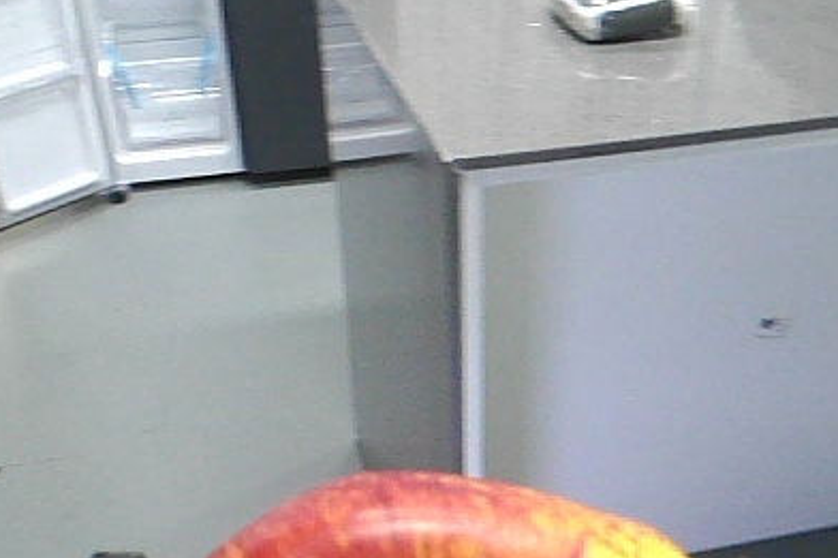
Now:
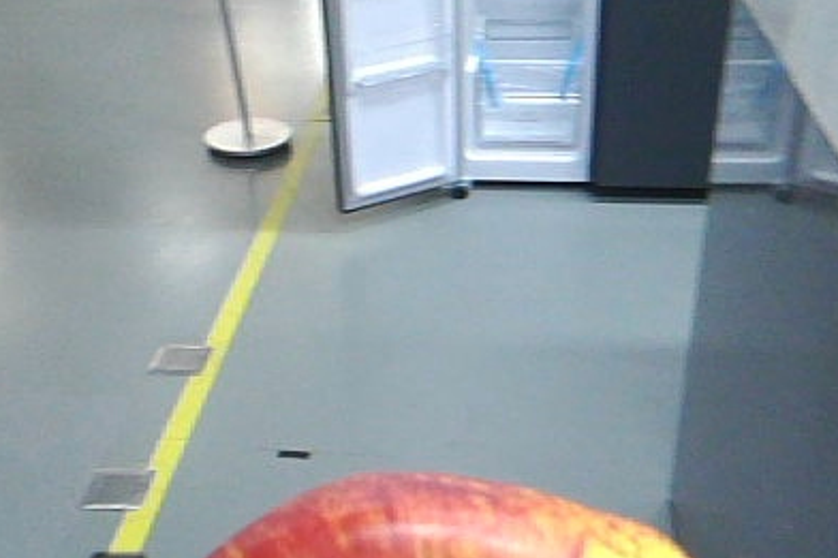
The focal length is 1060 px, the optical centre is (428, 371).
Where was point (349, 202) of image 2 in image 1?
[1, 219]
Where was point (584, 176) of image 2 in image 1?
[239, 166]
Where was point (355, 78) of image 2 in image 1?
out of view
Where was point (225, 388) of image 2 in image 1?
out of view
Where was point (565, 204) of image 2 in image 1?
[224, 194]
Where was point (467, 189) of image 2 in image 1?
[124, 192]
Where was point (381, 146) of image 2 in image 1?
[24, 159]
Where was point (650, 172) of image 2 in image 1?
[300, 153]
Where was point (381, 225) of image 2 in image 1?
[39, 239]
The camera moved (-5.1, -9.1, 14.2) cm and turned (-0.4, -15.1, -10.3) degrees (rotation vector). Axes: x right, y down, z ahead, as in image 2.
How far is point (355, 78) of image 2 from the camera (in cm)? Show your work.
Match in image 1: out of view, so can't triangulate
Depth ≈ 268.4 cm
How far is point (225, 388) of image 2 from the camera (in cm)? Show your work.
Match in image 1: out of view, so can't triangulate
Depth ≈ 229.7 cm
